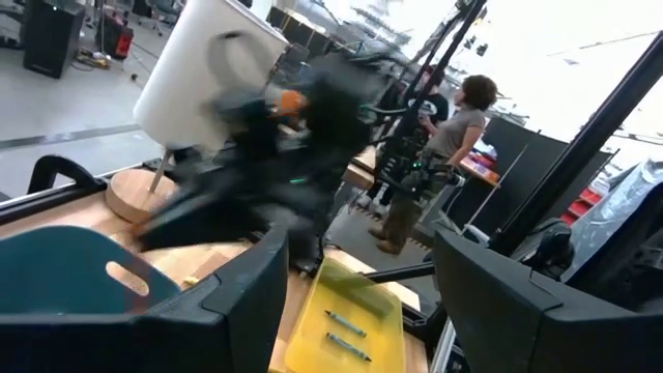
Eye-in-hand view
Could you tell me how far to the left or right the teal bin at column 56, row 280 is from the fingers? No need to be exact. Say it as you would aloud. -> thirty-four centimetres to the left
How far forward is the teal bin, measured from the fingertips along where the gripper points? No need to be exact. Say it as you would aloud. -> twenty-three centimetres
